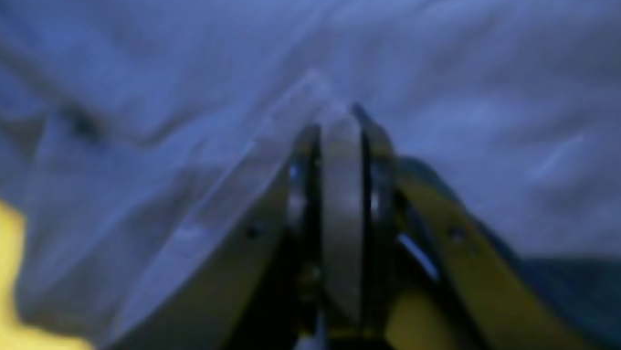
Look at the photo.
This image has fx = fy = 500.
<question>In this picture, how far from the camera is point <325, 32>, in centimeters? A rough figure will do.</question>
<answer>15 cm</answer>
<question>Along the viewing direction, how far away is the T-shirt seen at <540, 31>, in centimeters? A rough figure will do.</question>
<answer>13 cm</answer>
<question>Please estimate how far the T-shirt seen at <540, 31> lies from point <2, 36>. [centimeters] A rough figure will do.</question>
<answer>18 cm</answer>
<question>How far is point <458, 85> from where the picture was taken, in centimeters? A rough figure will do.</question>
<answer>13 cm</answer>
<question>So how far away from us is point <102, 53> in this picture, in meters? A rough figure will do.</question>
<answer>0.17 m</answer>
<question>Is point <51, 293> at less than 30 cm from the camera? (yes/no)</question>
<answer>yes</answer>
